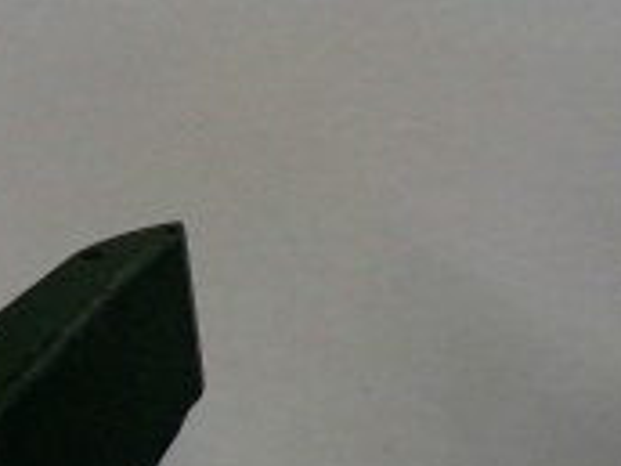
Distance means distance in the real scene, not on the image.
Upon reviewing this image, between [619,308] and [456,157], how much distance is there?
0.06 meters

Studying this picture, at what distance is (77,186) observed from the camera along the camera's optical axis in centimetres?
21.6

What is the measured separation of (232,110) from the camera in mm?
217

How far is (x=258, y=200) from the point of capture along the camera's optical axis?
19.5 cm

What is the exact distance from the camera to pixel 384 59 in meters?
0.21

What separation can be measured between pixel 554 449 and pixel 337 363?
0.153 feet

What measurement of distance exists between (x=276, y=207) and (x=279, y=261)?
0.02 metres

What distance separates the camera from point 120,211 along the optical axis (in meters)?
0.21

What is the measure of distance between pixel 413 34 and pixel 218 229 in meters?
0.08

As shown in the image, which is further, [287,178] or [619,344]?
[287,178]

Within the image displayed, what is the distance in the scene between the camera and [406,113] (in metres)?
0.20

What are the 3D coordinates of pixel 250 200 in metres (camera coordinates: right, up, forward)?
(-0.013, 0.008, 0.196)

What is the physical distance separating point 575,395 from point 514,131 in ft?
0.23

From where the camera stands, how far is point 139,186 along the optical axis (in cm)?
20.9

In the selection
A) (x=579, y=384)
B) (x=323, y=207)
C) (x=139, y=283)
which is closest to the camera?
(x=139, y=283)

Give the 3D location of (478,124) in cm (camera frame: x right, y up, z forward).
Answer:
(4.1, 2.7, 18.9)

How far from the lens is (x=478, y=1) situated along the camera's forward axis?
219 millimetres

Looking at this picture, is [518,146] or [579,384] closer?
[579,384]

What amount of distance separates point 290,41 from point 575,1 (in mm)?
82

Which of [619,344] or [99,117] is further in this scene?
[99,117]

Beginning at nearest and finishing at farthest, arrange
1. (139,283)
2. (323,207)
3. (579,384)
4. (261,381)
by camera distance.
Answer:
(139,283) < (579,384) < (261,381) < (323,207)

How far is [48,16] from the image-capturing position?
10.62 inches

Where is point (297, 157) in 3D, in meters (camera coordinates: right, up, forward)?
(-0.002, 0.019, 0.200)
